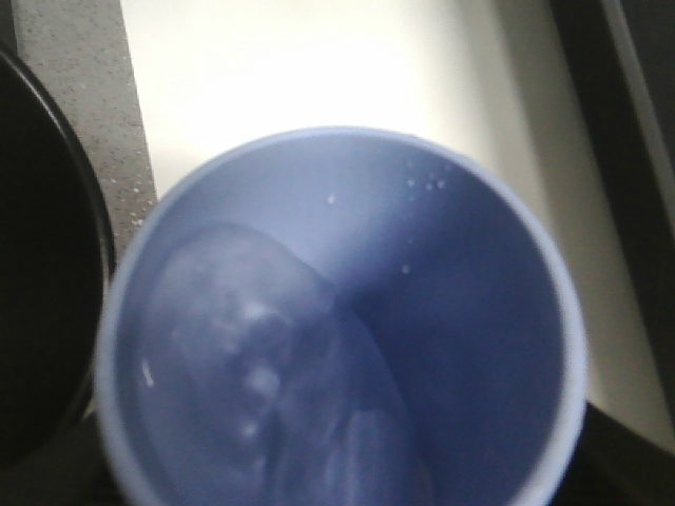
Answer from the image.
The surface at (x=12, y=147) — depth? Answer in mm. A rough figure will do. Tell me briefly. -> About 176 millimetres.
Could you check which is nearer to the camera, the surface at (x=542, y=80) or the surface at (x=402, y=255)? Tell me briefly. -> The closer one is the surface at (x=402, y=255).
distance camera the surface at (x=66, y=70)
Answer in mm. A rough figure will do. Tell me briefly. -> Its depth is about 365 millimetres.
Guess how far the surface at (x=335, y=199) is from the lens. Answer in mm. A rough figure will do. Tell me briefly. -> 105 millimetres from the camera.
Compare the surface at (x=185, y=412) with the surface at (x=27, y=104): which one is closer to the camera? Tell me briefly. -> I'd say the surface at (x=185, y=412).
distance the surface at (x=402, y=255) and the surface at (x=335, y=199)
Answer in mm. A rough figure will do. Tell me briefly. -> roughly 19 millimetres
